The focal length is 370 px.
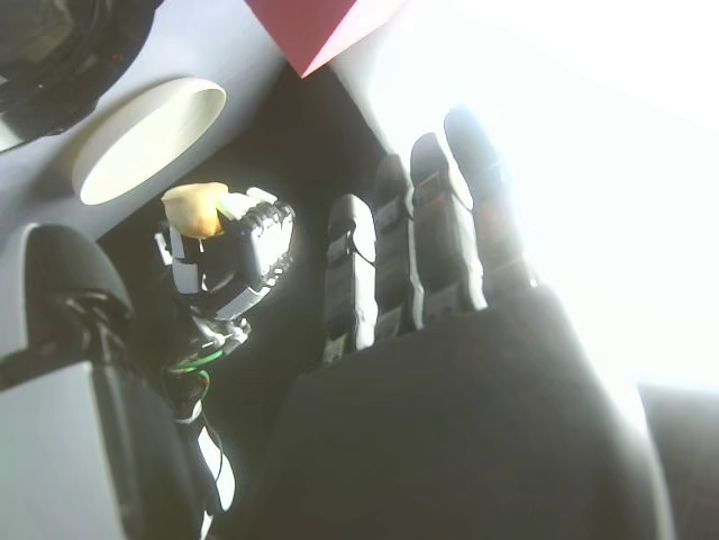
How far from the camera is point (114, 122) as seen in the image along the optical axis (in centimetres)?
33.6
